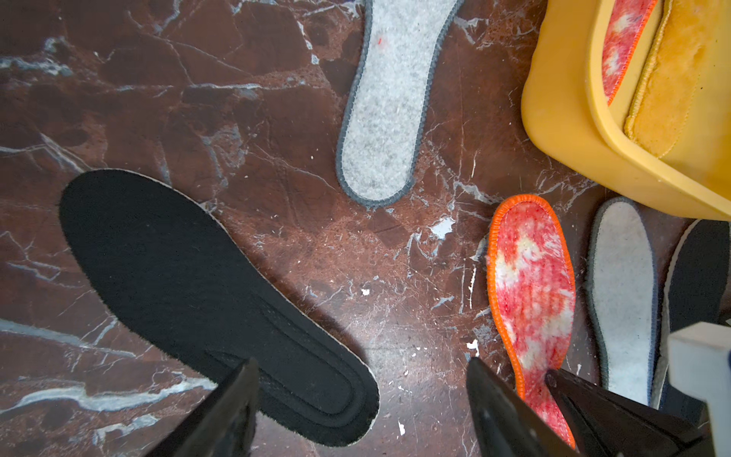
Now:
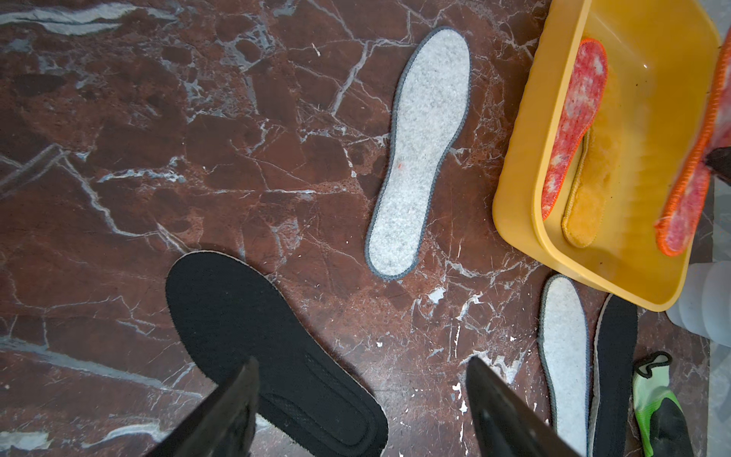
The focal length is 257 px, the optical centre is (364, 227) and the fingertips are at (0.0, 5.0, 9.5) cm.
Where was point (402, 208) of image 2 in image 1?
[387, 105]
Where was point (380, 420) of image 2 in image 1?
[368, 384]
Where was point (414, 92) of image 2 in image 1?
out of view
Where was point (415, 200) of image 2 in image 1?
[407, 94]
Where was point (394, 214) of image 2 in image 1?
[375, 114]
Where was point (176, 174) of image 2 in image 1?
[58, 64]
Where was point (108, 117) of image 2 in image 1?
out of view
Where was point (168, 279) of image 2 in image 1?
[62, 206]
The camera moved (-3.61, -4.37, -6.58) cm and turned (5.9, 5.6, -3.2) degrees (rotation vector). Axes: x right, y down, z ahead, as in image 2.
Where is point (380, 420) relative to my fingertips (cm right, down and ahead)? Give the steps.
In image 1: (368, 384)
Lens distortion: small
Without the rotation = (368, 384) rotated by (-5.9, -5.6, 3.2) degrees = (332, 423)
Shift in x = 332 - 380 = -48 px
Pixels from centre = 332 - 364 = -32 px
Depth = (focal length · move right - pixels from centre · move ahead) / shift = (257 · (-3.61) - (-32) · (-6.58)) / (-48) = (-927.77 - 210.56) / (-48) = -1138.33 / (-48) = 23.7 cm
Right of the camera ≈ 1.5 cm
Down from the camera ≈ 16.7 cm
Offset = (right, down, depth) - fingertips = (1.5, 16.7, 23.7) - (0.0, 5.0, 9.5) = (1.5, 11.7, 14.2) cm
Between the fingers? no
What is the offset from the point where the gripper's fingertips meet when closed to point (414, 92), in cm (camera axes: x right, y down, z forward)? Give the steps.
In image 1: out of view, so can't triangulate
Estimated depth ≈ 26.4 cm
Right of the camera ≈ 5.2 cm
Down from the camera ≈ -13.0 cm
Offset = (right, down, depth) - fingertips = (5.2, -13.0, 26.4) - (0.0, 5.0, 9.5) = (5.2, -18.0, 16.9) cm
Between the fingers? no
